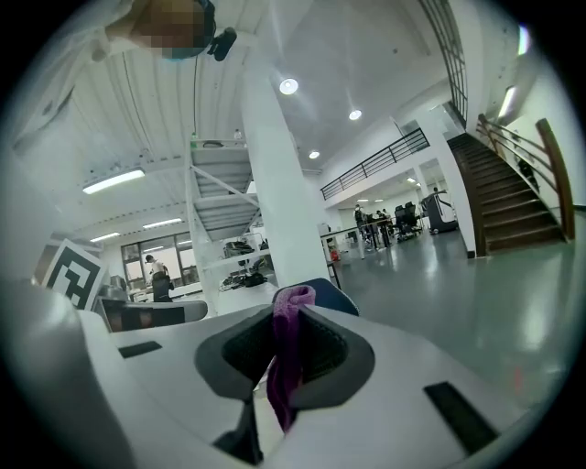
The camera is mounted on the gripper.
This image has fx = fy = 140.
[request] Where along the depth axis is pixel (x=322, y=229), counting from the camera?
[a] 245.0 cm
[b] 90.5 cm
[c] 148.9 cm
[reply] a
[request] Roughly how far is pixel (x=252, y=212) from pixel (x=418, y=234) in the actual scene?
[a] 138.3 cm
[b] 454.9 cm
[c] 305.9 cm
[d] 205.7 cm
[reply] b
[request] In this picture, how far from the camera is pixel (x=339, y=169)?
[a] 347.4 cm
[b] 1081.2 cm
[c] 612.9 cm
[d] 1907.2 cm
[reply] c
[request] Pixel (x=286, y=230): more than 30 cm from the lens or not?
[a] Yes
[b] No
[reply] a
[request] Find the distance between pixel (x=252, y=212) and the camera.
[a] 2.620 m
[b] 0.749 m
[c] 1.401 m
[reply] c
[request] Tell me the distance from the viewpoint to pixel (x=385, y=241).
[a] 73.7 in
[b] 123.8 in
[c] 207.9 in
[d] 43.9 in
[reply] b
